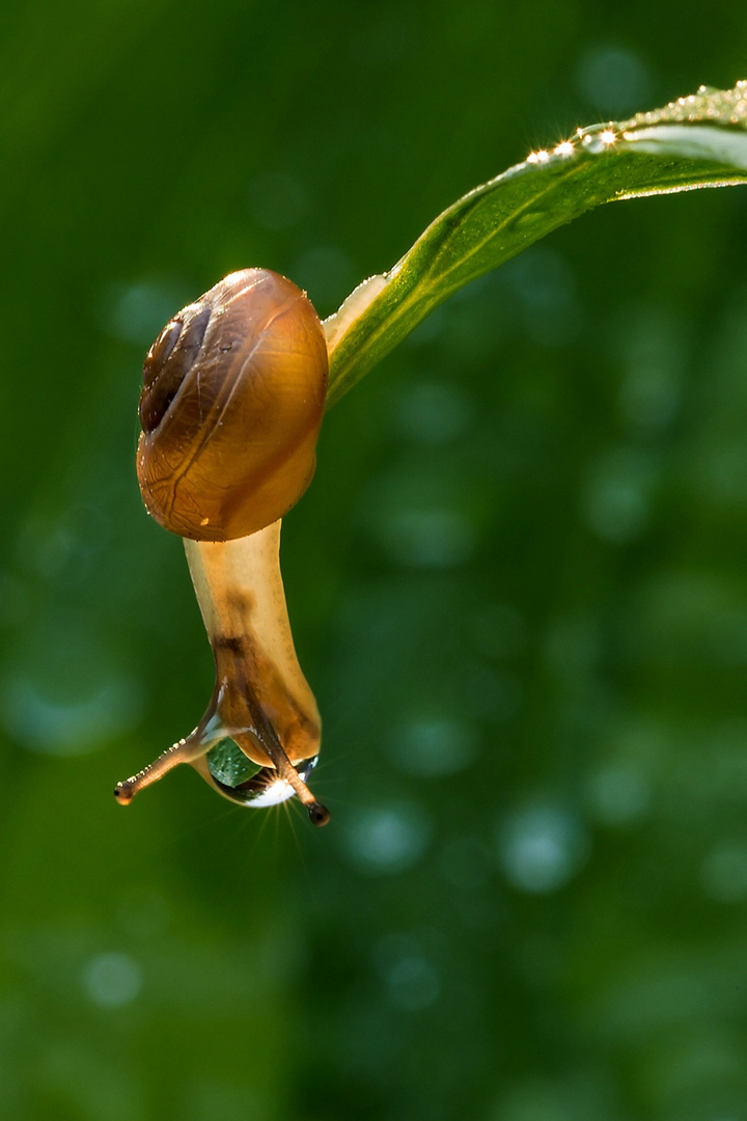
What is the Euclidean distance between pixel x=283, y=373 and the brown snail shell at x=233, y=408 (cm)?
It's about 0.2 cm.
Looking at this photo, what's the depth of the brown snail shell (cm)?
Looks like 6.0 cm.
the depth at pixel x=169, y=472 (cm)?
Pixel x=169, y=472 sits about 6.2 cm away.
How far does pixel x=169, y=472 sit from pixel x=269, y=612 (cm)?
I'd say 1.2 cm.
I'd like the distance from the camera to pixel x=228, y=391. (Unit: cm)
6.0 cm, roughly.
